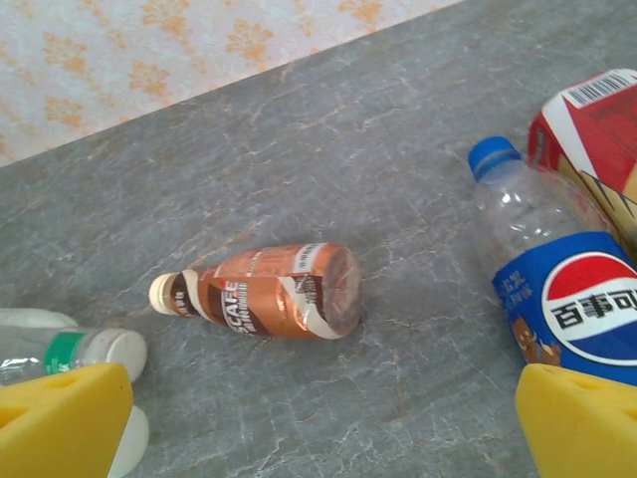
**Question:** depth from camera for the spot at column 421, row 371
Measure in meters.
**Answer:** It's 0.233 meters away.

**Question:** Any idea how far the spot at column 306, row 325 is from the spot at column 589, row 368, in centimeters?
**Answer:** 13.6 centimeters

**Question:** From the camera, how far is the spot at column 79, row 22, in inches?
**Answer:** 17.2 inches or so.

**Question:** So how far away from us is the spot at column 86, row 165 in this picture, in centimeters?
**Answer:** I'd say 50.2 centimeters.

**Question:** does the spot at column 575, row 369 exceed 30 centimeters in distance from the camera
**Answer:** No

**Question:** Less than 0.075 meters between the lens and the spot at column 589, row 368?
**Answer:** No

